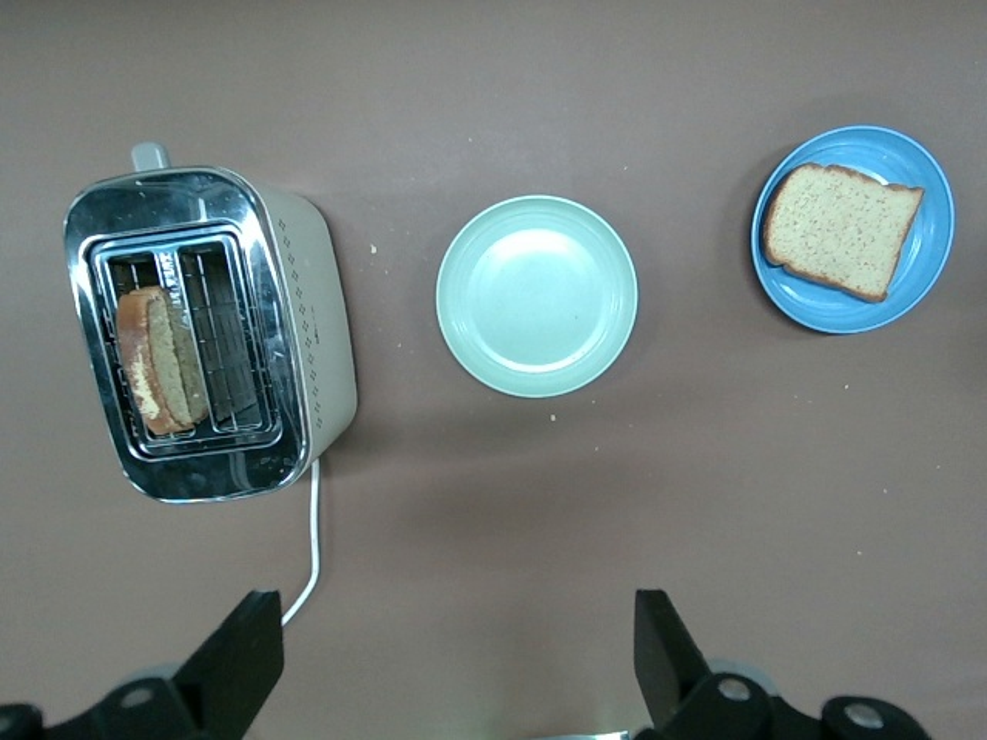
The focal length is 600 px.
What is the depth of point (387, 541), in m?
0.664
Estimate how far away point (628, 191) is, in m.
0.597
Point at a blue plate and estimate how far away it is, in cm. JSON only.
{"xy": [929, 232], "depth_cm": 59.2}
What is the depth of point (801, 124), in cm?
58.5
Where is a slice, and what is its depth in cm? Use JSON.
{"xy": [841, 230], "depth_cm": 58.0}
